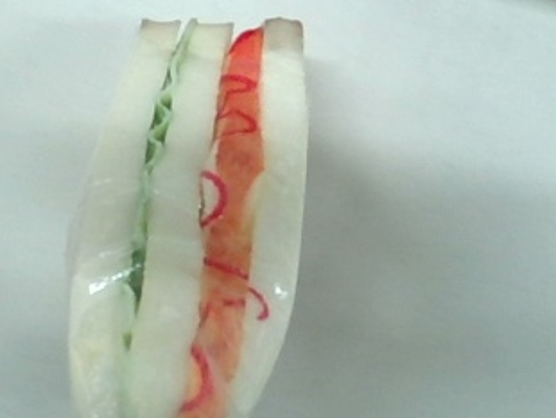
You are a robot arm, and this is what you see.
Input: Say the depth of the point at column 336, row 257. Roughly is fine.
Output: 27 centimetres
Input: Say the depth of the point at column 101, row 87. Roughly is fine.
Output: 25 centimetres
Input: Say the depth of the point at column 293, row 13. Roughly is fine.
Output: 24 centimetres
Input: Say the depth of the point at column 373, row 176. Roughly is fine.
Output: 26 centimetres
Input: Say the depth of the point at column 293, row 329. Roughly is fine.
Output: 27 centimetres
